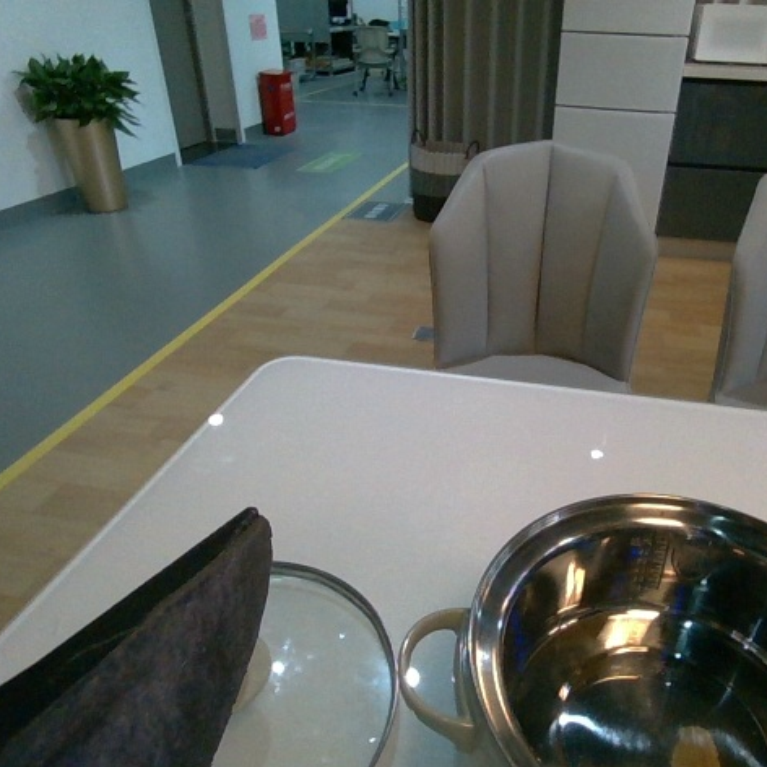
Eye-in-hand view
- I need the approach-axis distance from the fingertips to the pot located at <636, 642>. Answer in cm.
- About 21 cm.
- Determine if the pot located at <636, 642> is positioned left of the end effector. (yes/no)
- No.
